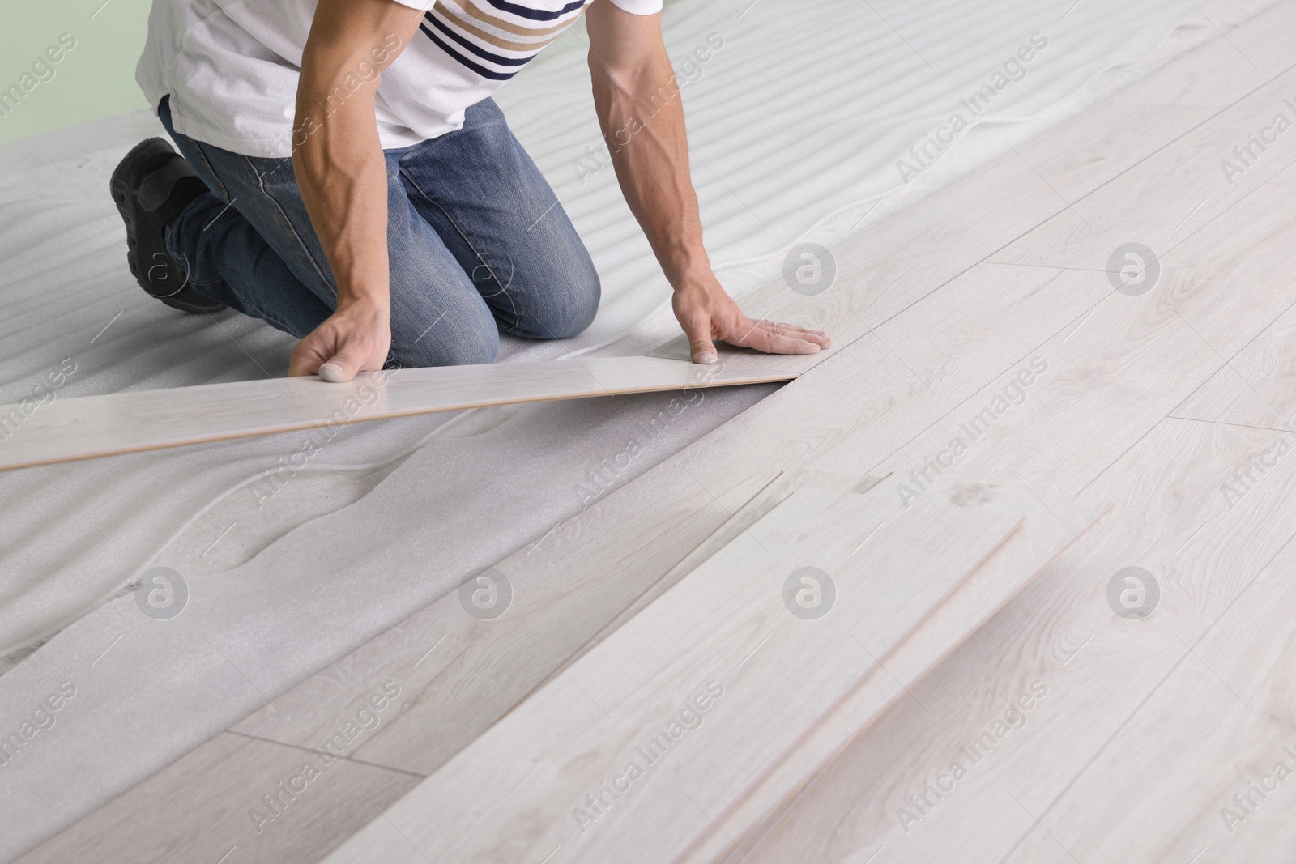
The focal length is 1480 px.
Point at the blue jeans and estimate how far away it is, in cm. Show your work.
Position in the image: (434, 246)
Edges: (170, 223), (590, 261)
Apparent size = √((590 − 170)² + (261 − 223)²) = 422 px
True size ≈ 55.6 cm
Distance = focal length × true size / apparent size = 1480 × 55.6 / 422 = 195.0 cm
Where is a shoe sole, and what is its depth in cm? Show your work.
Position in the image: (127, 214)
Edges: (127, 153), (172, 307)
Apparent size = √((172 − 127)² + (307 − 153)²) = 160 px
True size ≈ 21.6 cm
Distance = focal length × true size / apparent size = 1480 × 21.6 / 160 = 199.8 cm
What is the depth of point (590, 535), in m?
1.63
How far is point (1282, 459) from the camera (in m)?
1.61
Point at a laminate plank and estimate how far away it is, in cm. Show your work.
Position in the image: (695, 501)
Edges: (261, 734), (1084, 274)
Apparent size = √((1084 − 261)² + (734 − 274)²) = 943 px
True size ≈ 108.9 cm
Distance = focal length × true size / apparent size = 1480 × 108.9 / 943 = 170.9 cm
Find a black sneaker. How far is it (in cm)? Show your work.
Position in the image: (149, 215)
Edges: (142, 142), (174, 307)
Apparent size = √((174 − 142)² + (307 − 142)²) = 168 px
True size ≈ 22.8 cm
Distance = focal length × true size / apparent size = 1480 × 22.8 / 168 = 200.9 cm
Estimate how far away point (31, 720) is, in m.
1.41
